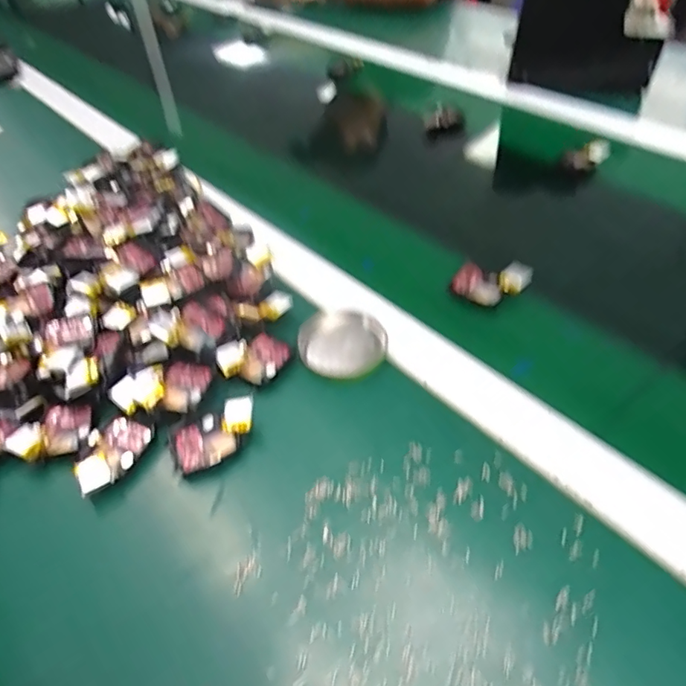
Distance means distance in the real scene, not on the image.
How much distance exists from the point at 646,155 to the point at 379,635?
790mm

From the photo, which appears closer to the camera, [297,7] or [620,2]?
[620,2]

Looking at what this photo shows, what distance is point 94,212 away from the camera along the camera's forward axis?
1.510 ft

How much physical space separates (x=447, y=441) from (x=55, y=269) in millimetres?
345

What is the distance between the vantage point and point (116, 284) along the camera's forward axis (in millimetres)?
386

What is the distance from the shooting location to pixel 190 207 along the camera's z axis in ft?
1.667

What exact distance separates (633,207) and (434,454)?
674 millimetres

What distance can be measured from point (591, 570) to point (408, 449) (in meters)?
0.118

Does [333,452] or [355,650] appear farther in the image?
[333,452]

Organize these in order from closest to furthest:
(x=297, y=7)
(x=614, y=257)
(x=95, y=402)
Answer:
(x=95, y=402), (x=614, y=257), (x=297, y=7)

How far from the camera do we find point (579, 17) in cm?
64.9

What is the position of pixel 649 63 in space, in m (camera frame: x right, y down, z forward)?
(0.392, -0.357, 0.670)

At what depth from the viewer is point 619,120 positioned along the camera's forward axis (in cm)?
68.8

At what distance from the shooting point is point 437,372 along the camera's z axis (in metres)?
0.376

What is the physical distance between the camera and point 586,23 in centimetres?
65.2

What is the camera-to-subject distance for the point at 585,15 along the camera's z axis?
0.647m

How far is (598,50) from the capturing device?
67.0 cm

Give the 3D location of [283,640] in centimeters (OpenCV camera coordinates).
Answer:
(-3.0, 15.1, 26.5)

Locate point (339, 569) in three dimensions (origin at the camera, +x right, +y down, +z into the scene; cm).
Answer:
(-0.2, 12.4, 28.7)

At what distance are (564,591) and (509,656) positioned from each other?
1.77 inches

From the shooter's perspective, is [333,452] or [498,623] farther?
[333,452]

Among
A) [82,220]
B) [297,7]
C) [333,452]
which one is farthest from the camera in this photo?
[297,7]

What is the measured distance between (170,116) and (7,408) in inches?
56.53
